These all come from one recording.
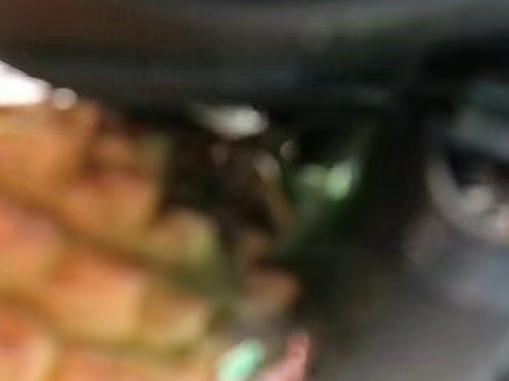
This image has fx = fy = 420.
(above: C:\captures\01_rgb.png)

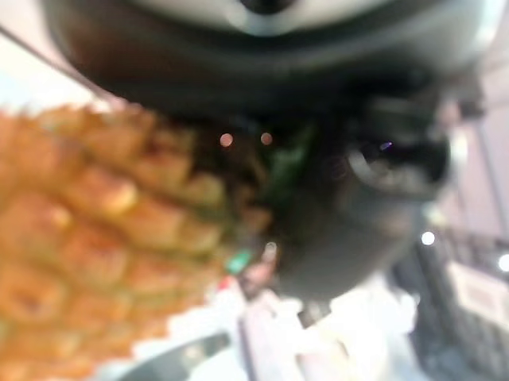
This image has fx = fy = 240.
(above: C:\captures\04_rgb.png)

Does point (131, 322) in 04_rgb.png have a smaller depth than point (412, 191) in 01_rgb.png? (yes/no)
No
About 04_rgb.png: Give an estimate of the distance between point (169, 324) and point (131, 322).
1.2 centimetres
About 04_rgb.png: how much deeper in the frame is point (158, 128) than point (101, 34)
2.7 centimetres
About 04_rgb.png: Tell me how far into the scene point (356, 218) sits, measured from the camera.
5.8 centimetres
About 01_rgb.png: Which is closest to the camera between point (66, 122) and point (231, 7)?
Point (231, 7)
